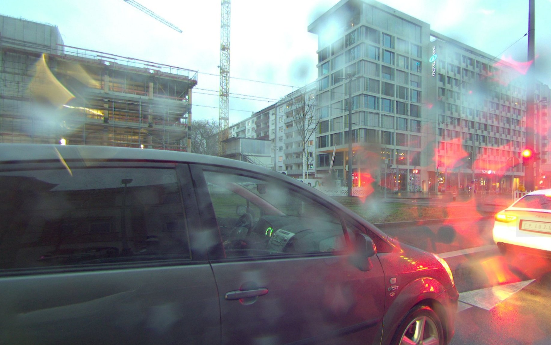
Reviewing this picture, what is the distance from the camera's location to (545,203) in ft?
16.4

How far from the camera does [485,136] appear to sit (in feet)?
237

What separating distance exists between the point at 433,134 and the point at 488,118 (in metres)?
22.9

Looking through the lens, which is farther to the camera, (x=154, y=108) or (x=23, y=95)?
(x=154, y=108)

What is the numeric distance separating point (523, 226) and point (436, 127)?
215 ft

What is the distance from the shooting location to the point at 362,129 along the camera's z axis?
5541cm

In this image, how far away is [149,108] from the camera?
4192 centimetres

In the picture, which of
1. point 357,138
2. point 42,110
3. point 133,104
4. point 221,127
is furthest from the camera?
point 221,127

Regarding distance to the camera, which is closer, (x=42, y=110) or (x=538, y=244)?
(x=538, y=244)

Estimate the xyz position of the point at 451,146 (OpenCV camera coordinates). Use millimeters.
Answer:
(39564, -5594, 65770)

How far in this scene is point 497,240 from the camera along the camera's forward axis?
546 centimetres

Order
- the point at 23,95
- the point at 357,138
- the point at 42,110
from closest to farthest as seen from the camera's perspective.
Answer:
1. the point at 23,95
2. the point at 42,110
3. the point at 357,138

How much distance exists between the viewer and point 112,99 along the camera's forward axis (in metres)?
41.7

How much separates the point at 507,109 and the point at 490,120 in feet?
30.5

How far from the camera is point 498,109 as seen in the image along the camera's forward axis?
248 feet

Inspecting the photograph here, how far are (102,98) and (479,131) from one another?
3109 inches

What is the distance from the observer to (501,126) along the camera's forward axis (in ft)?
252

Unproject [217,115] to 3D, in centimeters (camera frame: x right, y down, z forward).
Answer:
(-1275, -1203, 6611)

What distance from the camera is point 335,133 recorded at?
201ft

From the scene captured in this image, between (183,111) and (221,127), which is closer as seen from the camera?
(183,111)

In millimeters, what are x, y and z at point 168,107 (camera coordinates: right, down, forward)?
(-16037, -9343, 45178)

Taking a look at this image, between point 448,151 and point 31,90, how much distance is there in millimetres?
72138

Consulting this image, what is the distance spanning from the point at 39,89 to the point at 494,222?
151 ft
